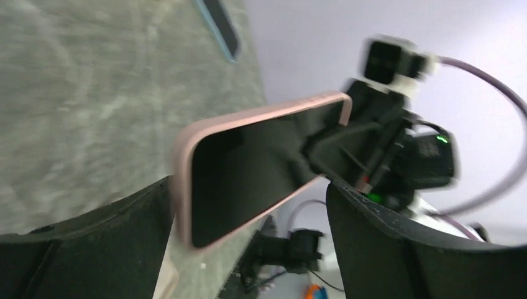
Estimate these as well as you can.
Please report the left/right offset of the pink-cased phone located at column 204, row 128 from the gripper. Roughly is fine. left 2 centimetres
